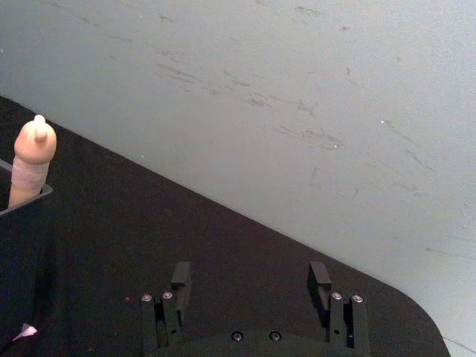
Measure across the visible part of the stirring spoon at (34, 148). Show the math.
Real size ≈ 4.5 cm
Edges: (29, 199), (38, 115)
Apparent size = sqrt((38 - 29)^2 + (199 - 115)^2) = 84 px
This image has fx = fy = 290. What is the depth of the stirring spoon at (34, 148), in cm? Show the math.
Depth = focal length * real size / apparent size = 290 * 4.5 / 84 = 15.5 cm
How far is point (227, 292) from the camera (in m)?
0.33
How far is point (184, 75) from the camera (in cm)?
40.9
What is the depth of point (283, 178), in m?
0.42
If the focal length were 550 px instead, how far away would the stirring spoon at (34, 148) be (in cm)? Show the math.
Depth = focal length * real size / apparent size = 550 * 4.5 / 84 = 29.5 cm
